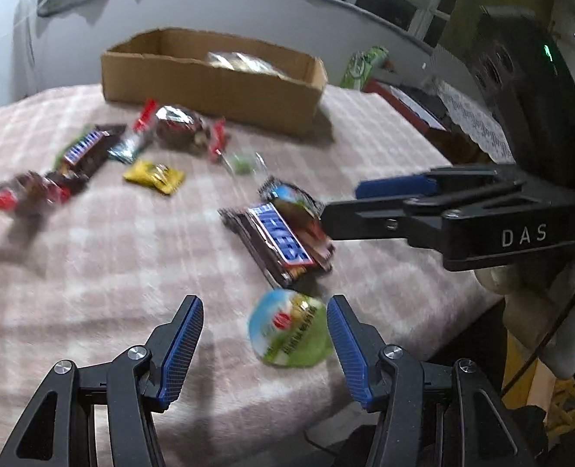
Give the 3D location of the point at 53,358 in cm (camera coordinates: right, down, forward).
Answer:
(-12.2, 6.7, 8.9)

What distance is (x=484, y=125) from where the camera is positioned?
885 mm

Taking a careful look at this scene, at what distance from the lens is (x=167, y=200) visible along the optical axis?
0.586 feet

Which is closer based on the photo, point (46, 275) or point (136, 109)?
point (46, 275)

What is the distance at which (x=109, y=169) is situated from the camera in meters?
0.18

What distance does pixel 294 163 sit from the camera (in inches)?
9.81

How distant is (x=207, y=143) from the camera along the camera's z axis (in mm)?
215

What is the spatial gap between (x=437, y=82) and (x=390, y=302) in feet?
4.42

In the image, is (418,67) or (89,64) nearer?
(89,64)

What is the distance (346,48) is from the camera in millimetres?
797

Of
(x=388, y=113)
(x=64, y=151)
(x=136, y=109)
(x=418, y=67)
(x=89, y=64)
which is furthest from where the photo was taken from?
(x=418, y=67)

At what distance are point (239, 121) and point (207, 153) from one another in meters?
0.07

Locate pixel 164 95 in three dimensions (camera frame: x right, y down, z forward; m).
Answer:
(-0.130, -0.149, 0.238)

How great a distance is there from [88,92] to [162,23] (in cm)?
46.6

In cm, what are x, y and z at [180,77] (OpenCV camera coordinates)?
(-10.4, -15.8, 22.0)

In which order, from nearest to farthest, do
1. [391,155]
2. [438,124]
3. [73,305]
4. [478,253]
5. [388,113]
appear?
[478,253] < [73,305] < [391,155] < [388,113] < [438,124]

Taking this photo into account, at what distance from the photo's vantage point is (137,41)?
0.830ft

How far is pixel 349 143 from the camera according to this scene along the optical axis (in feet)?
1.03

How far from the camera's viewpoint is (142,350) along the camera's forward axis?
2.75 inches

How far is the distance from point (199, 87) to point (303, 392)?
0.27 m

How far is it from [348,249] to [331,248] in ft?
0.05

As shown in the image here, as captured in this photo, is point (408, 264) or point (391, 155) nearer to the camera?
point (408, 264)

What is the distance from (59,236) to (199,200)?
107 millimetres
